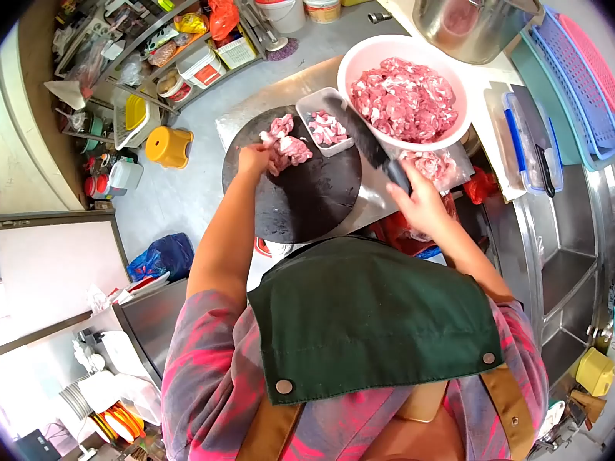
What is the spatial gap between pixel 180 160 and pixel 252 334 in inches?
61.40

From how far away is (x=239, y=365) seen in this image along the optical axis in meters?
0.172

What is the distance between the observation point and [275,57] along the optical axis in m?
1.269

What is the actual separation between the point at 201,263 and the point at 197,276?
0.020 meters

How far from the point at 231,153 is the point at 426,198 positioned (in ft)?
1.592

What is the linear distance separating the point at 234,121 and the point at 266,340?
0.612m

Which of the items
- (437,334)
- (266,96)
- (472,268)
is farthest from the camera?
(266,96)

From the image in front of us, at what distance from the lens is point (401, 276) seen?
0.763 ft

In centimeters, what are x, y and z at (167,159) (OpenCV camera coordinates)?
(-93.6, -47.6, 133.3)

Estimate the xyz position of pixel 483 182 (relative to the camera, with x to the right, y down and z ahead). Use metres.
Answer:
(0.592, -0.167, 0.623)

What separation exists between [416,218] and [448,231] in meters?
0.056

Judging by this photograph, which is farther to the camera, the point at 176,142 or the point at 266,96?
the point at 176,142

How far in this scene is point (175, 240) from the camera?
4.394 ft

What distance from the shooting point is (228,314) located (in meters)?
0.241

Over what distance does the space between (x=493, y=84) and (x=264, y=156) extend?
67.0 cm

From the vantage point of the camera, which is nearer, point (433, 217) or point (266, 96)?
point (433, 217)

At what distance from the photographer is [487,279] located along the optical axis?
0.932 ft

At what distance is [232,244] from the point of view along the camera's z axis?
0.341 m

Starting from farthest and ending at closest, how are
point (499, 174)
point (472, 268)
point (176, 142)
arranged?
point (176, 142)
point (499, 174)
point (472, 268)

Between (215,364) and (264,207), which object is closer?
(215,364)

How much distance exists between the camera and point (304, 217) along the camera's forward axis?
1.798 ft

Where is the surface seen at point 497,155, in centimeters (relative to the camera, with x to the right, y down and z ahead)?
(48.7, -19.6, 43.9)

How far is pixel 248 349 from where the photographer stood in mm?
187
